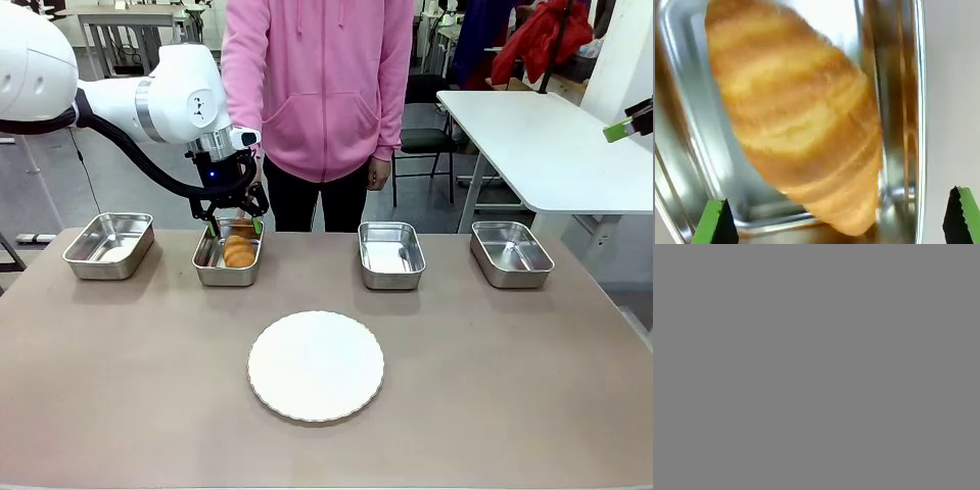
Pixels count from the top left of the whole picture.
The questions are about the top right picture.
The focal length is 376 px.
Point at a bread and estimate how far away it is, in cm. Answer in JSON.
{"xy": [793, 124], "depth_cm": 16.1}
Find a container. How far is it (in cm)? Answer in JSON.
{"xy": [899, 6], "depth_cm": 15.0}
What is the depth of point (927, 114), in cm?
22.3
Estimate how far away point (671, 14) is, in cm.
17.3
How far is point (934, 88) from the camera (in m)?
0.216
